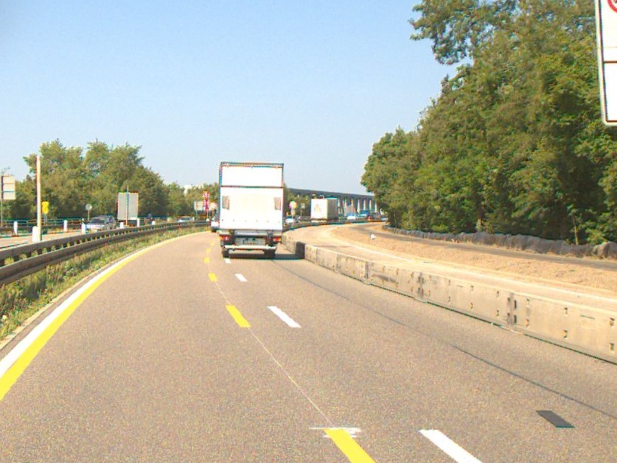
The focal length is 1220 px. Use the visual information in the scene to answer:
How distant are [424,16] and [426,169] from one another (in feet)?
70.7

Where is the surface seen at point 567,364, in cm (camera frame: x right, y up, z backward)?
(278, -137, -1368)

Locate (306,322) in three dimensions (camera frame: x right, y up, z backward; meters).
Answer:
(-0.03, -1.31, -18.50)

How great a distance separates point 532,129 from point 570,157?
219 inches

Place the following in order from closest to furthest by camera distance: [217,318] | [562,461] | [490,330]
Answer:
[562,461] → [490,330] → [217,318]

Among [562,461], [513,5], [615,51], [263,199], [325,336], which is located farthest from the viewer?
[513,5]

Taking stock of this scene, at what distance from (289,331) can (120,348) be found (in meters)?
3.49

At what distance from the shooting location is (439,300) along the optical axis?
22.0m

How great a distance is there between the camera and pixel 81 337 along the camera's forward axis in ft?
51.7

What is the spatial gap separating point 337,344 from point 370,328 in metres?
2.50

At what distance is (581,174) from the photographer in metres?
46.1

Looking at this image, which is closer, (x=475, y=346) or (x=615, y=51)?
(x=475, y=346)

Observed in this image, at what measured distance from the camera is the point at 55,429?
8.90 metres

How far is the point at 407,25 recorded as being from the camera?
57697 millimetres

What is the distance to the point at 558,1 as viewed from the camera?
5298cm

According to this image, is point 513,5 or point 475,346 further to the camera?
point 513,5

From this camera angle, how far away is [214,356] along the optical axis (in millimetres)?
13839

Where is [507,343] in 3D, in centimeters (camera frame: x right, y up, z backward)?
(251, -135, -1599)

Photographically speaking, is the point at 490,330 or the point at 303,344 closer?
the point at 303,344

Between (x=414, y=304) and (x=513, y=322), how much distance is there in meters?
5.59

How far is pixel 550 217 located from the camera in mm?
51936

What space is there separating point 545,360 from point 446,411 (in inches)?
159

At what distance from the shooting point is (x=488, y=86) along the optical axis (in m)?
65.8
